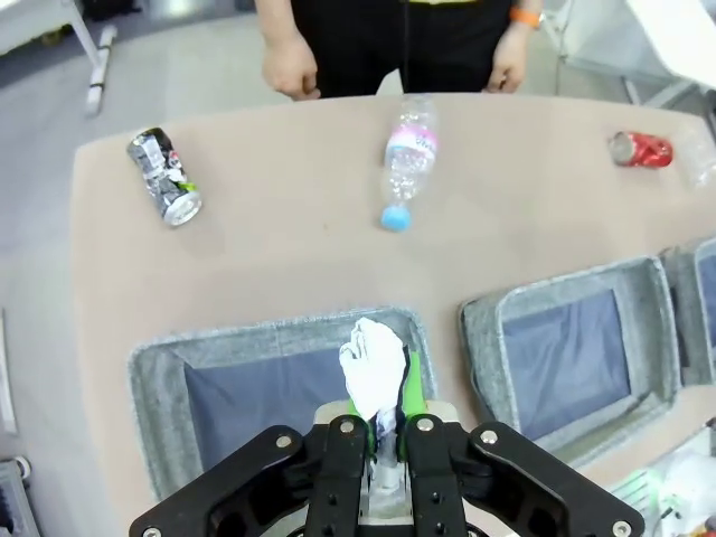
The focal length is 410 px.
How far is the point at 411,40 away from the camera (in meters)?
0.590

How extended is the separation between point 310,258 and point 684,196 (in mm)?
679

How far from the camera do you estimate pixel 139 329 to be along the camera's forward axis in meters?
0.404

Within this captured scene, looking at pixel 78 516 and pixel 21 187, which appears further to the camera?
pixel 21 187

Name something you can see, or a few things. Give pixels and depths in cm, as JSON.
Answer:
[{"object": "scrap", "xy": [375, 361], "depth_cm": 12.9}]

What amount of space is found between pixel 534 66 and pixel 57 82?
7.549 ft

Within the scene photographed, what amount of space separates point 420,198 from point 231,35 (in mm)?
1539

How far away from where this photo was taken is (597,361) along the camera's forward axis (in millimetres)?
477

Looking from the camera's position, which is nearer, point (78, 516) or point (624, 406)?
point (624, 406)

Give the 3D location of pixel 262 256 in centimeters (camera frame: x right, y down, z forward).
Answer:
(-11.3, -1.9, 44.1)

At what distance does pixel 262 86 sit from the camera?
146.1cm

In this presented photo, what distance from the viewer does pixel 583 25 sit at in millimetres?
1596

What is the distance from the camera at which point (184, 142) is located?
45.1 cm

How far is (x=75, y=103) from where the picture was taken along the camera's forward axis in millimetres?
1322

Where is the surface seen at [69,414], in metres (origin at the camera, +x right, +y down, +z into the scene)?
(-1.041, 0.497, 1.105)

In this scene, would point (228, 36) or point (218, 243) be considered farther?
point (228, 36)

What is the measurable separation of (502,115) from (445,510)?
561 mm

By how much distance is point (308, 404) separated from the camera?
1.360 ft
